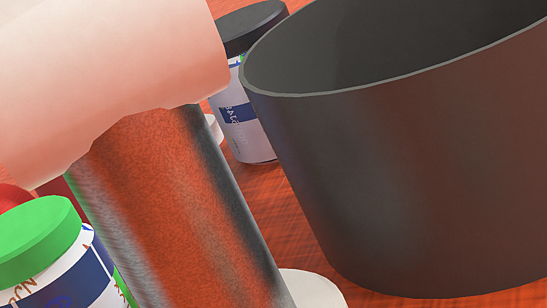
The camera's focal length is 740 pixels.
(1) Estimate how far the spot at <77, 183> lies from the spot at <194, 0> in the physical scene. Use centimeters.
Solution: about 8.1 centimetres
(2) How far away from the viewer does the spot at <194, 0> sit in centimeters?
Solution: about 24.6 centimetres
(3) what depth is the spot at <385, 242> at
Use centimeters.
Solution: about 34.8 centimetres
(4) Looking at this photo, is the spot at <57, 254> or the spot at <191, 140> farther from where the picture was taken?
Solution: the spot at <57, 254>
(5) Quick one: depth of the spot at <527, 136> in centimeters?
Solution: about 30.7 centimetres
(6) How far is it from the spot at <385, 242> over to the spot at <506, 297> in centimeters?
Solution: about 5.9 centimetres
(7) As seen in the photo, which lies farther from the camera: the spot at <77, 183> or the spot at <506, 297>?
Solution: the spot at <506, 297>
